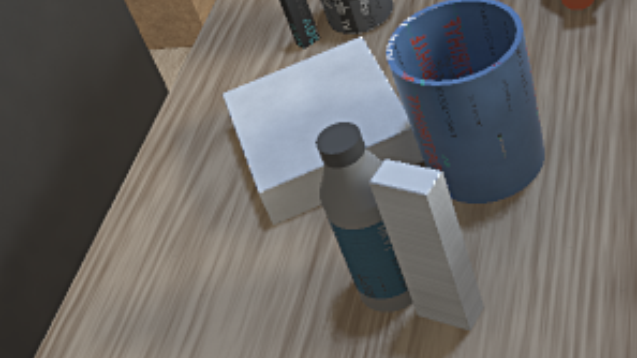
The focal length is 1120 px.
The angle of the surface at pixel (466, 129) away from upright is 2°.
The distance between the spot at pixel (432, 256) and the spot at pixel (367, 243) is 50 mm.
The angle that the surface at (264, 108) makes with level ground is 0°.
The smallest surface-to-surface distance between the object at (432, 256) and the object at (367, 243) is 6 mm.
